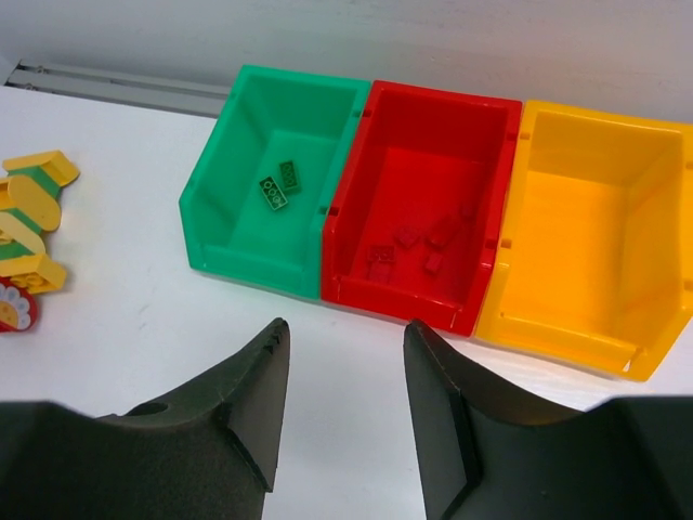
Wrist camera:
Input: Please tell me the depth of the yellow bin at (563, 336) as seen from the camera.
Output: 294 millimeters
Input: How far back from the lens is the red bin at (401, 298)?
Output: 321 millimeters
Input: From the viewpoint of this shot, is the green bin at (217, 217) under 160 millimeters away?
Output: no
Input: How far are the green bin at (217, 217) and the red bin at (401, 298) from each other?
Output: 176 millimeters
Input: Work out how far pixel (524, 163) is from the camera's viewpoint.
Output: 304 millimeters
